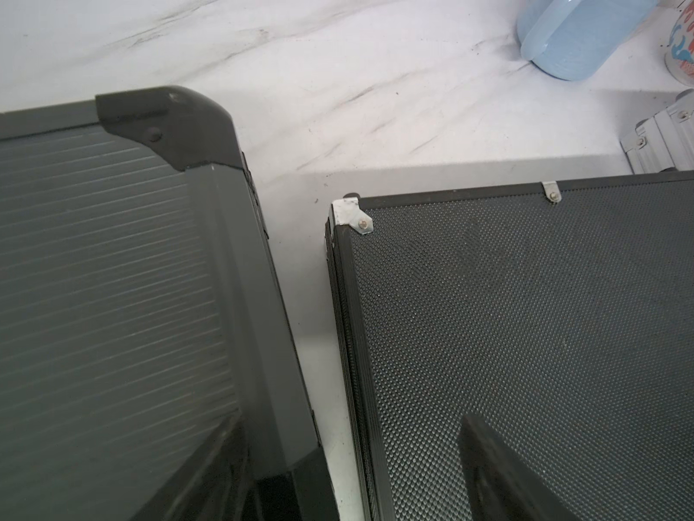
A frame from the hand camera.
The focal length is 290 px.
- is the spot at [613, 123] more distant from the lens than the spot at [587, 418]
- yes
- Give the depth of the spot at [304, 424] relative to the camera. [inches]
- 3.8 in
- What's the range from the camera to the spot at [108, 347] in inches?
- 4.0 in
